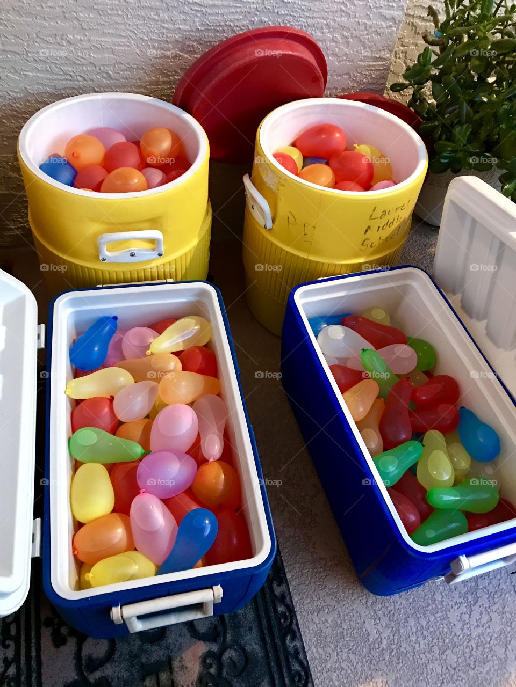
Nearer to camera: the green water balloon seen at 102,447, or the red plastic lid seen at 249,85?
The green water balloon.
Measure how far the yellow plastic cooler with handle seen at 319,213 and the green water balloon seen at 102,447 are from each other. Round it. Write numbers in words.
Fifty-eight centimetres.
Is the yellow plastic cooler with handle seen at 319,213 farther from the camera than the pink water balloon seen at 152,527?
Yes.
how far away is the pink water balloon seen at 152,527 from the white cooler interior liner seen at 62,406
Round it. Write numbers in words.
Twenty-six centimetres.
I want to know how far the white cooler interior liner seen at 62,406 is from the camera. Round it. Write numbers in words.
One hundred thirty-three centimetres.
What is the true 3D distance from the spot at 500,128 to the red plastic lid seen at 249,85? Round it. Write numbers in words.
Fifty-three centimetres.
